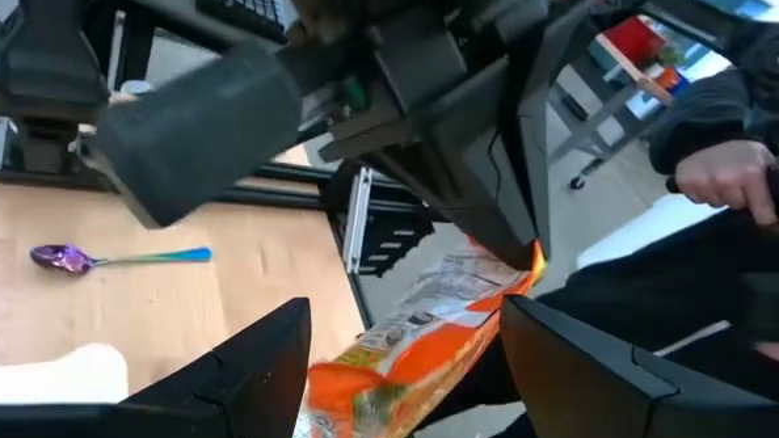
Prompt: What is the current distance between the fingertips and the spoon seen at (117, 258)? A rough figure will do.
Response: 43 centimetres.

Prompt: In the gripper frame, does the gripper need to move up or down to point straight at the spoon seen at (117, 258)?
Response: Down.

